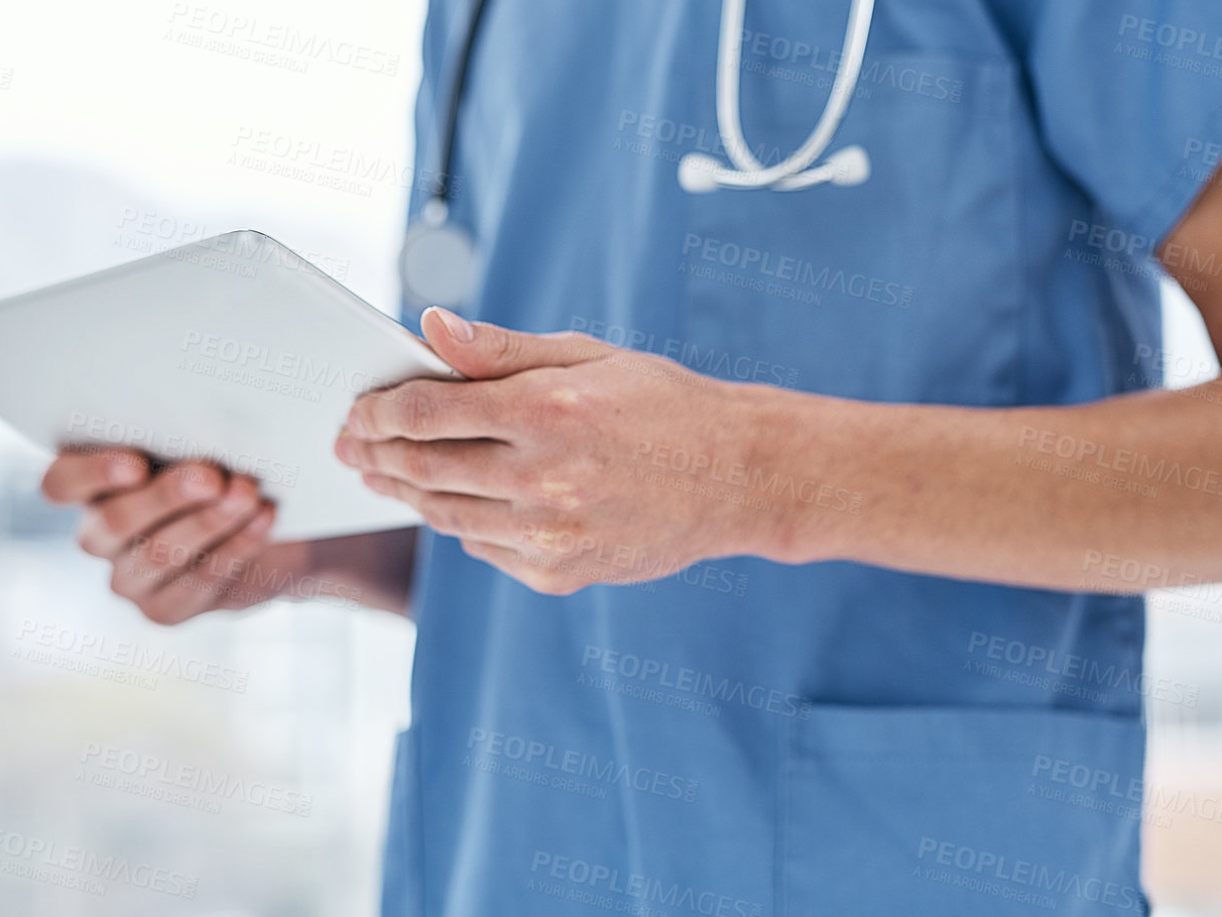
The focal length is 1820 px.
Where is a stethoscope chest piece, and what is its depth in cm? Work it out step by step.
Position in the image: (437, 261)
Edges: (432, 202), (442, 307)
Apparent span = √((442 − 432)² + (307 − 202)²) = 105 px
Actual span ≈ 5.3 cm
Distance from the camera = focal length × actual span ÷ apparent span = 1820 × 5.3 ÷ 105 = 91.9 cm
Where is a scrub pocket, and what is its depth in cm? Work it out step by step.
Position in the image: (961, 861)
Edges: (778, 861), (1137, 861)
Apparent span = 1137 − 778 = 359 px
Actual span ≈ 13.4 cm
Distance from the camera = focal length × actual span ÷ apparent span = 1820 × 13.4 ÷ 359 = 67.9 cm
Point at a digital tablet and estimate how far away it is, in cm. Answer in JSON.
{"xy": [193, 369], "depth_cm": 67.6}
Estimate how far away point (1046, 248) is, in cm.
72.5
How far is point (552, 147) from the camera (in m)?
0.845
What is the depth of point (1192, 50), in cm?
69.4
